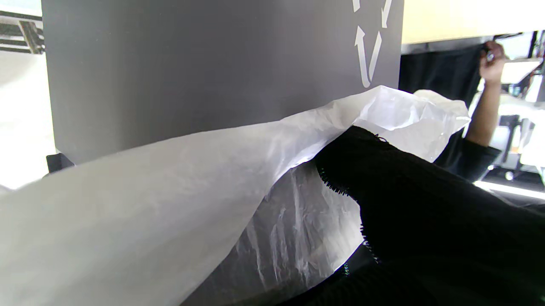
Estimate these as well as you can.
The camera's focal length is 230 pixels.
Q: Could you estimate how far the spot at (x=15, y=160) is from the camera in m?
A: 0.263 m.
Q: How distant is the spot at (x=515, y=16) from the spot at (x=15, y=160) in m?
A: 0.929 m.
Q: How far apart are the spot at (x=24, y=132) and the spot at (x=425, y=21) in real space, point to point in m?
A: 0.796 m.
Q: please estimate depth for the spot at (x=515, y=16)
[m]
A: 0.499 m.
Q: What is the range offset of the spot at (x=481, y=32) behind the spot at (x=18, y=115) in m?
A: 0.351 m.
Q: Give the depth of the spot at (x=425, y=21) relative to the camera. [m]
A: 0.563 m.
